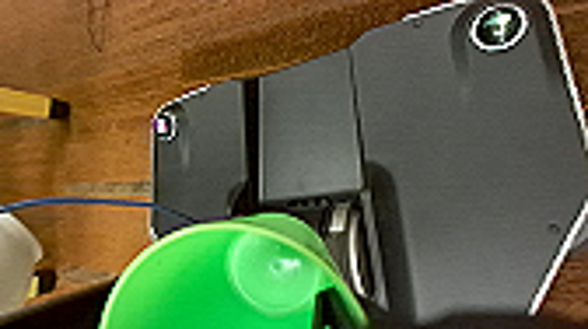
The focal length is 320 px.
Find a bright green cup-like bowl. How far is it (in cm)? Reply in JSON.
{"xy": [236, 274], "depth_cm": 17.0}
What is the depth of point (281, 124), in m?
0.501
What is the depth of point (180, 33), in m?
0.937
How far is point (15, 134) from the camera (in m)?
1.422
